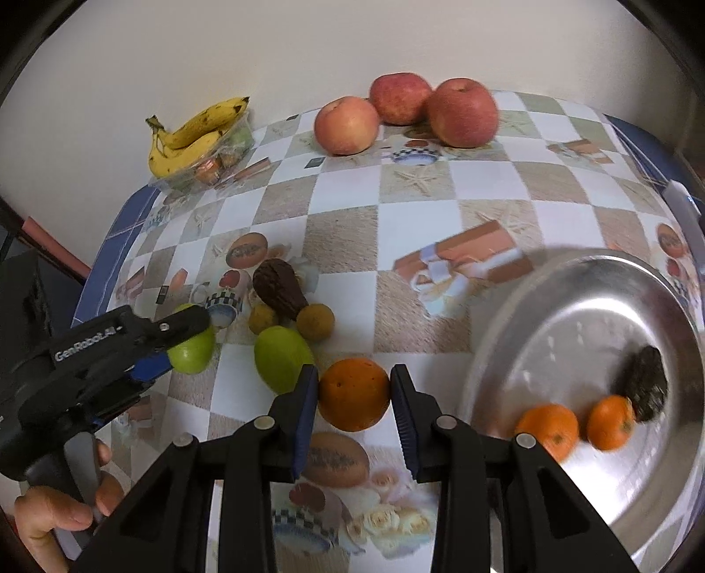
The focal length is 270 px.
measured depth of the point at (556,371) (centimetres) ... 13.4
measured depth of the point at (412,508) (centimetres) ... 12.7
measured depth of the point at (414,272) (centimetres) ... 18.9
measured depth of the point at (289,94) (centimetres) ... 32.4
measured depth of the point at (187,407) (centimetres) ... 20.0
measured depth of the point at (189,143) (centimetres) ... 31.7
